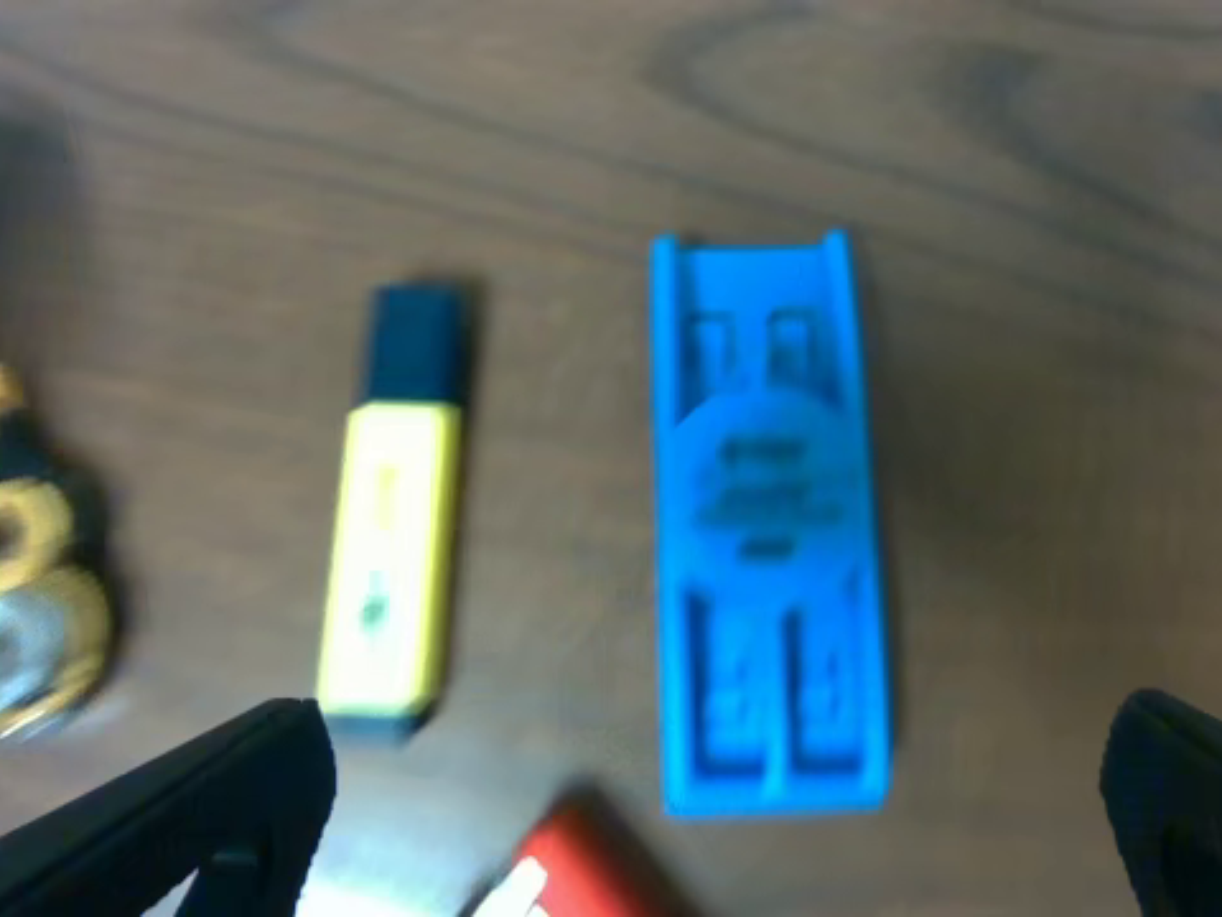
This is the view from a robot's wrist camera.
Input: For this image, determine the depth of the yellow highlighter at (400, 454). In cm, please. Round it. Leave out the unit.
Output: 21
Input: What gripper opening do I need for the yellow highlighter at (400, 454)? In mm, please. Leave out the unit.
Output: 28
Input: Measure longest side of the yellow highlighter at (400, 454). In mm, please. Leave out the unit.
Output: 116
